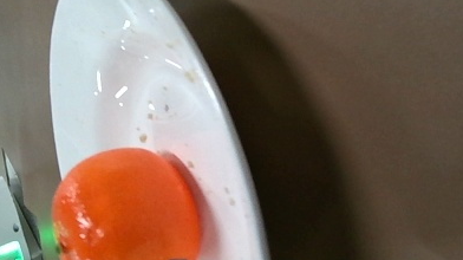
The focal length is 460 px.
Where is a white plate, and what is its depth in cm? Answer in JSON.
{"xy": [132, 84], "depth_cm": 23.7}
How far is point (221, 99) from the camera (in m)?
0.133
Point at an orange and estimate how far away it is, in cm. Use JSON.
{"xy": [124, 208], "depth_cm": 18.7}
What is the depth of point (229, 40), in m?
0.184
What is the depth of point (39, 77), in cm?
43.5
